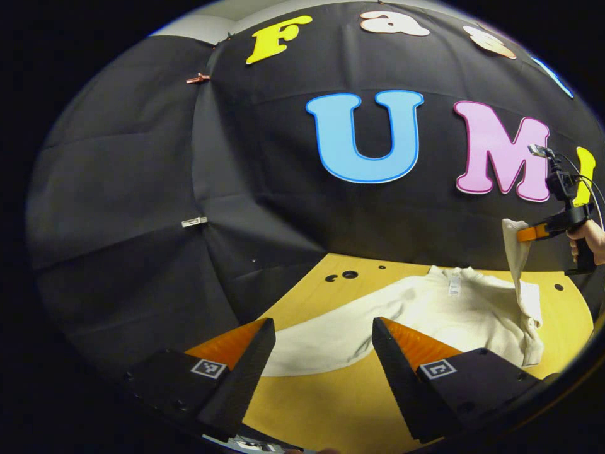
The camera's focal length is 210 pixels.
Tell me the distance from the viewpoint to the surface at (263, 213). about 773 mm
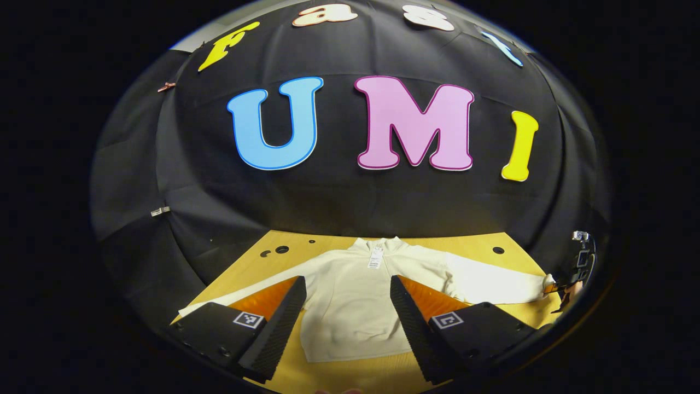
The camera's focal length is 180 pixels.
Tell me the distance from the viewpoint to the surface at (436, 232). about 585 mm
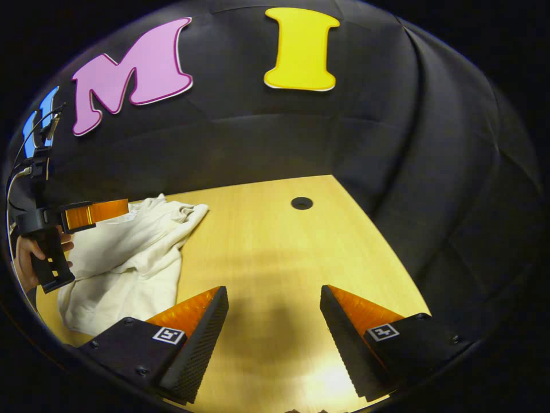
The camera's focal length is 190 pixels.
Tell me the distance from the viewpoint to the surface at (336, 200). about 467 mm
